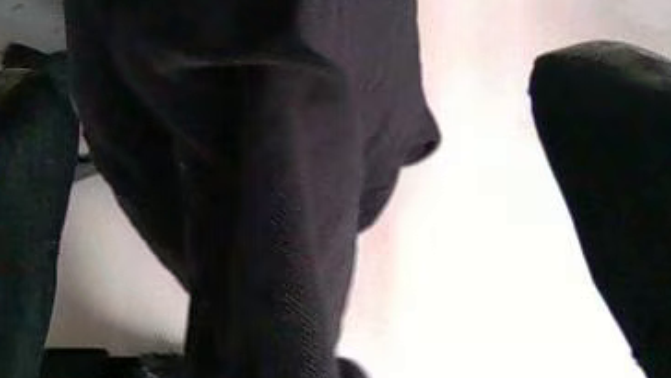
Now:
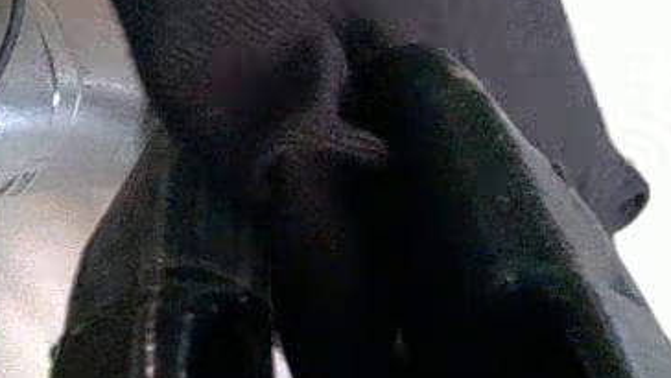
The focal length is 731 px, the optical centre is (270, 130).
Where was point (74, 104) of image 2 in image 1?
out of view
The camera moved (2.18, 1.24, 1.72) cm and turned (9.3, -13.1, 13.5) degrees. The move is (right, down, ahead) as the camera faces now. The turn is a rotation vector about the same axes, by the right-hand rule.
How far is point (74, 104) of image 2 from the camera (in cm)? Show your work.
Same point in image 1: out of view, so can't triangulate
Estimated depth ~ 29.7 cm
